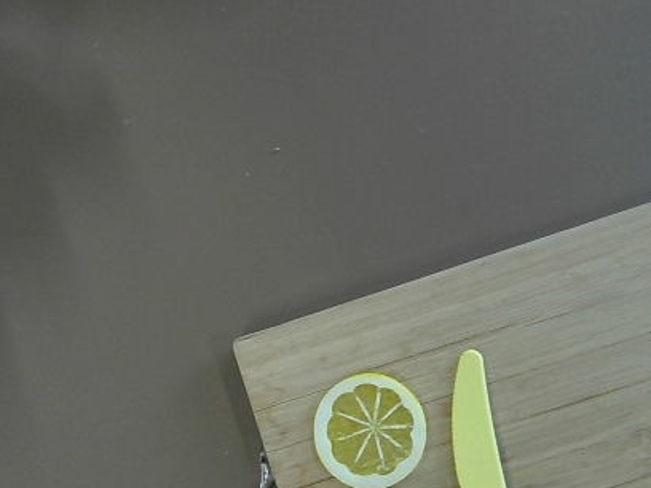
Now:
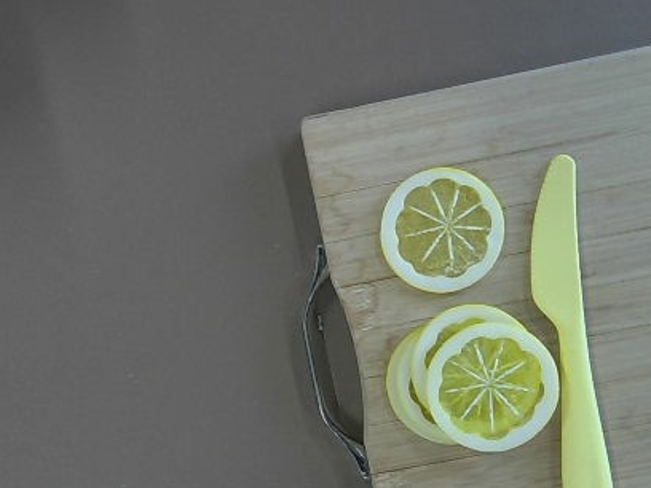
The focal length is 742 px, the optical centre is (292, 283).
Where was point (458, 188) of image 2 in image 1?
[379, 391]
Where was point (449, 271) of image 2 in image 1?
[380, 469]
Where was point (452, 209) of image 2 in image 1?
[376, 411]
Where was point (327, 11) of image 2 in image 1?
[249, 233]
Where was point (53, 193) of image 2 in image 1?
[23, 426]
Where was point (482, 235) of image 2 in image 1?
[406, 432]
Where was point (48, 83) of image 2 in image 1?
[10, 326]
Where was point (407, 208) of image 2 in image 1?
[336, 414]
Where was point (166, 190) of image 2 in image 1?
[123, 412]
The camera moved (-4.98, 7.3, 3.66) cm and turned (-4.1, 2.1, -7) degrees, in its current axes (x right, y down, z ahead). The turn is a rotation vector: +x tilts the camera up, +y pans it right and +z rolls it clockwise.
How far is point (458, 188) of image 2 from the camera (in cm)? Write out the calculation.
Same point in image 1: (379, 391)
Lens distortion: small
Corrected for the turn = (379, 391) rotated by (4.1, -2.1, 7) degrees = (341, 345)
Parallax in y = 345 − 188 = 157 px
Pixels from centre = 345 − 283 = 62 px
Depth = (focal length × move down − pixels from centre × move ahead) ÷ parallax = (742 × 7.3 − 62 × 3.66) ÷ 157 = (5416.6 − 226.92) ÷ 157 = 5189.68 ÷ 157 = 33.1 cm
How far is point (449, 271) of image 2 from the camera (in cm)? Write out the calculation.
Same point in image 1: (380, 469)
Lens distortion: small
Corrected for the turn = (380, 469) rotated by (4.1, -2.1, 7) degrees = (332, 421)
Parallax in y = 421 − 271 = 150 px
Pixels from centre = 421 − 283 = 138 px
Depth = (focal length × move down − pixels from centre × move ahead) ÷ parallax = (742 × 7.3 − 138 × 3.66) ÷ 150 = (5416.6 − 505.08) ÷ 150 = 4911.52 ÷ 150 = 32.7 cm
